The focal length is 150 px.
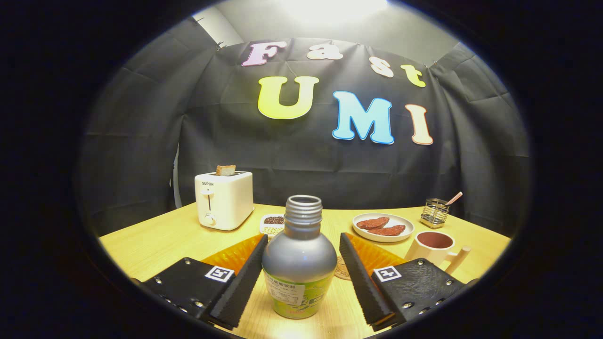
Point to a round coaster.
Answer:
(342, 269)

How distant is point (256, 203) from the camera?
0.70 m

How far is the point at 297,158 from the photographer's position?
0.68 m

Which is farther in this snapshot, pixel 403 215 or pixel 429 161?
pixel 429 161

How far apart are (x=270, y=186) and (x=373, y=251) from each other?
62.5cm

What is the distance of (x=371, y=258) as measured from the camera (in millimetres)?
94

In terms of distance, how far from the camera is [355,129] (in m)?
0.67

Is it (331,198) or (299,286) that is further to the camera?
(331,198)

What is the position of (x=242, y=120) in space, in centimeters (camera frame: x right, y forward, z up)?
(-31.3, 66.0, 30.5)

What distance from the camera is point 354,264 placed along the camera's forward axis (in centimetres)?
9.3

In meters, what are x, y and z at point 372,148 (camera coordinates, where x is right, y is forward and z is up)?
(0.312, 0.676, 0.147)

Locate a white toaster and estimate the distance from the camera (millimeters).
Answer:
[224, 200], 350 millimeters

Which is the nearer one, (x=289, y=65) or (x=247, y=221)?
(x=247, y=221)

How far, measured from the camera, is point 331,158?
679 millimetres

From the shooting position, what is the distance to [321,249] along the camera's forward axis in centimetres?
10.5

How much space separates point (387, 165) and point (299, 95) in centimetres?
57.2

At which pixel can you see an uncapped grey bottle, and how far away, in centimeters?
(299, 263), 9.4 centimeters

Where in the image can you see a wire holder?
(434,213)

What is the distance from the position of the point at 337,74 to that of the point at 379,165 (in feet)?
1.98

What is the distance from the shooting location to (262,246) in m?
0.12

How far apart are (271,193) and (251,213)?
0.591ft

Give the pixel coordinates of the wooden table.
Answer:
(150, 246)

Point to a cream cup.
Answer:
(434, 248)
